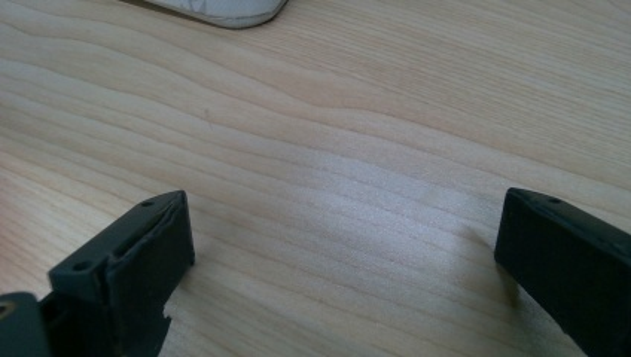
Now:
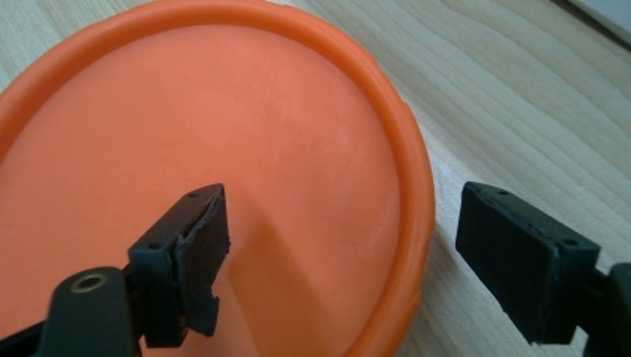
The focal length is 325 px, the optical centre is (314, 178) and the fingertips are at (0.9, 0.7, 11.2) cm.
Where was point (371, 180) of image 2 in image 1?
out of view
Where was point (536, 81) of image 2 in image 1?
[118, 69]
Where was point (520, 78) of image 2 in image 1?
[102, 72]
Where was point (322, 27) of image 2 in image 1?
out of view
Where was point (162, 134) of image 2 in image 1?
out of view
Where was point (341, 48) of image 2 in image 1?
out of view
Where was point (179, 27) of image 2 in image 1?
out of view
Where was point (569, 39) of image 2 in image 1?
[146, 27]
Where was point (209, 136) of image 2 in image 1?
out of view
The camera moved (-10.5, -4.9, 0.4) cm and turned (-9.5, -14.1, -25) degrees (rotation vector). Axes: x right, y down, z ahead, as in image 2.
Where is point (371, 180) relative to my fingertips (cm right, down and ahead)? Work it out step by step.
Match in image 1: out of view, so can't triangulate
Estimated depth ~ 9.5 cm
Right of the camera = (x - centre x) * depth / focal length = (371 - 314) * 9.5 / 325 = 1.7 cm
Down from the camera = (y - centre y) * depth / focal length = (180 - 178) * 9.5 / 325 = 0.1 cm
Offset = (right, down, depth) - fingertips = (1.7, 0.1, 9.5) - (0.9, 0.7, 11.2) = (0.8, -0.6, -1.7) cm
Between the fingers? maybe
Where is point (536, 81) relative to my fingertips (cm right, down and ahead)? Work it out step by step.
Match in image 1: (118, 69)
Lens distortion: small
Corrected for the turn = (118, 69) rotated by (9.5, 14.1, 25) degrees = (273, -38)
Parallax in x = 273 - 536 = -263 px
Pixels from centre = 273 - 314 = -41 px
Depth = (focal length * move right - pixels from centre * move ahead) / parallax = (325 * (-10.5) - (-41) * 0.4) / (-263) = (-3412.5 - (-16.4)) / (-263) = -3396.1 / (-263) = 12.9 cm
Right of the camera = (x - centre x) * depth / focal length = (536 - 314) * 12.9 / 325 = 8.8 cm
Down from the camera = (y - centre y) * depth / focal length = (81 - 178) * 12.9 / 325 = -3.9 cm
Offset = (right, down, depth) - fingertips = (8.8, -3.9, 12.9) - (0.9, 0.7, 11.2) = (7.9, -4.6, 1.7) cm
Between the fingers? no
